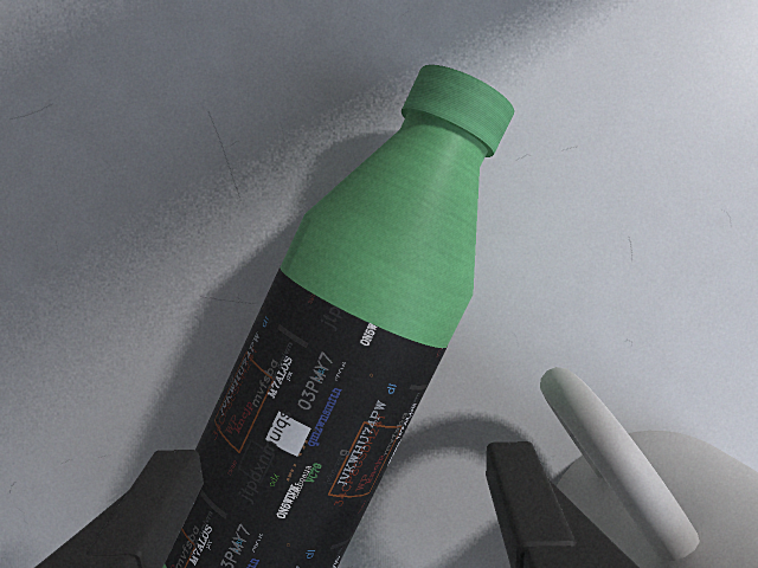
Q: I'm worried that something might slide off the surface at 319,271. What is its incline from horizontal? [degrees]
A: 27
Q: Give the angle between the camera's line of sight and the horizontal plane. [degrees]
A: 84
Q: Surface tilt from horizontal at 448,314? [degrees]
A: 57
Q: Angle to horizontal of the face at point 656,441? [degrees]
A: 88
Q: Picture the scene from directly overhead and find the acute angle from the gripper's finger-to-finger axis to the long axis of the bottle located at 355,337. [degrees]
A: 62
